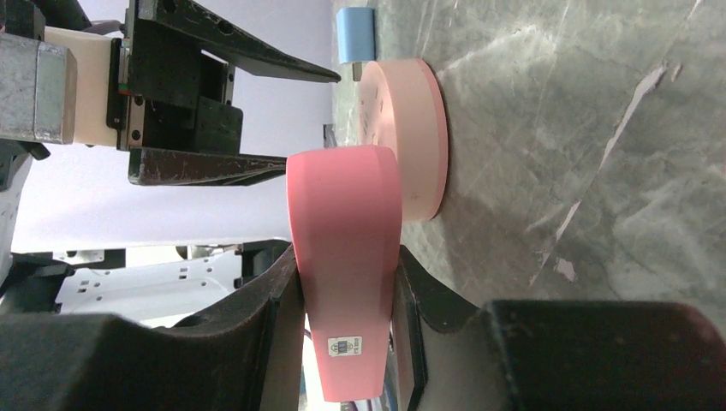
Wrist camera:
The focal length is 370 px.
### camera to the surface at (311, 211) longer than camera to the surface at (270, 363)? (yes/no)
yes

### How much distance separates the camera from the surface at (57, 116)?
0.158 metres

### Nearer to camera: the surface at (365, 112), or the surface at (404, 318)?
the surface at (404, 318)

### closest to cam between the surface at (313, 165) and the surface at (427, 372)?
the surface at (427, 372)

